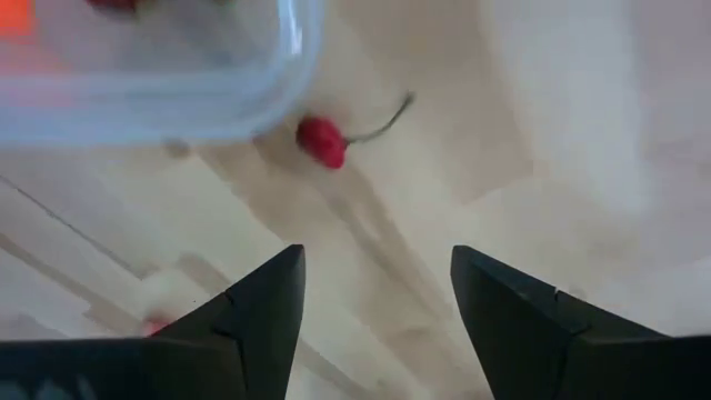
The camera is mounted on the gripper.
Q: in my own camera frame should I move up or down so I'm pointing straight at the stem at (380,130)
A: up
Q: The stem at (380,130) — how far ahead of the fingertips along the approach axis, in centimeters?
A: 6.5
